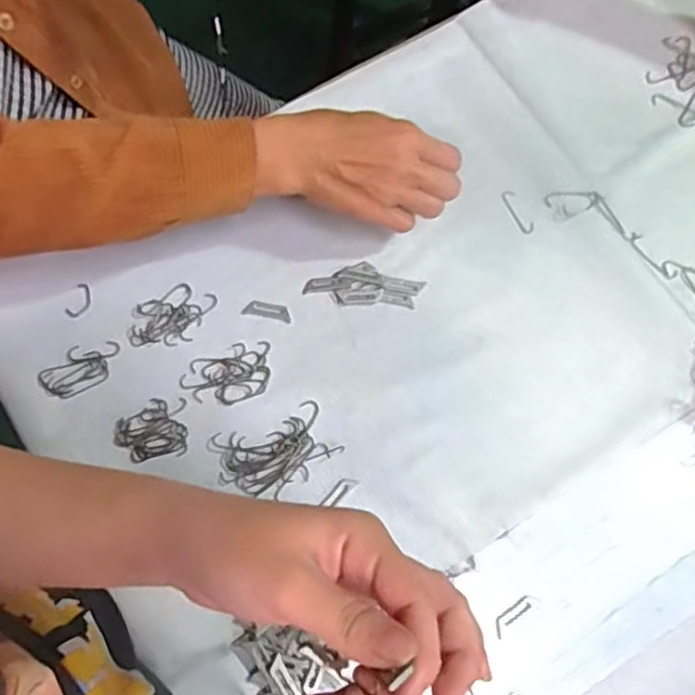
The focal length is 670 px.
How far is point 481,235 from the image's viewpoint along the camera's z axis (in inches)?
20.92

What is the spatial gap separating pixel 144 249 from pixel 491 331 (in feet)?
0.88

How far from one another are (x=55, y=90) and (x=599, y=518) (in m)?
0.54

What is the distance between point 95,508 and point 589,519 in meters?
0.34

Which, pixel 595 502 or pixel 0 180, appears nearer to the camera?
pixel 0 180

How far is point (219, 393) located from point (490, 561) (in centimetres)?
21.7

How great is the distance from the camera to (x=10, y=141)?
378 millimetres

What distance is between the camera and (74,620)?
1.173ft

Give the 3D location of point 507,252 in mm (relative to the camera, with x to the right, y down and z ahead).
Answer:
(124, -74, 527)

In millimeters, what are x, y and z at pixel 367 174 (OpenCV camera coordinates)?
(13, -118, 457)

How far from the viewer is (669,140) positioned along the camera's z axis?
1.873 ft

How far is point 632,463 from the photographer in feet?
1.57

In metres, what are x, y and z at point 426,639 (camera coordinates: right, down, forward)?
(0.026, 0.096, 0.221)

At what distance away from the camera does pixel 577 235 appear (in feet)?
1.75

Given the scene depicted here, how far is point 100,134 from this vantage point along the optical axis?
40.0cm

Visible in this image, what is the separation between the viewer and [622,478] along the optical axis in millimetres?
475

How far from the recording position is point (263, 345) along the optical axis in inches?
19.12

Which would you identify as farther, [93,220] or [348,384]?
[348,384]

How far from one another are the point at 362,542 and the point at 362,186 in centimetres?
27.9

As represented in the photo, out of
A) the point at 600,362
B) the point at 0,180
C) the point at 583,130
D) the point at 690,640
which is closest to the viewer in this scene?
the point at 0,180

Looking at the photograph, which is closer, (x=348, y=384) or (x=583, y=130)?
(x=348, y=384)

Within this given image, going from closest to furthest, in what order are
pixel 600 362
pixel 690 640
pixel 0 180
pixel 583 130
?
pixel 0 180 < pixel 690 640 < pixel 600 362 < pixel 583 130

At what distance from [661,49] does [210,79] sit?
48.2 centimetres
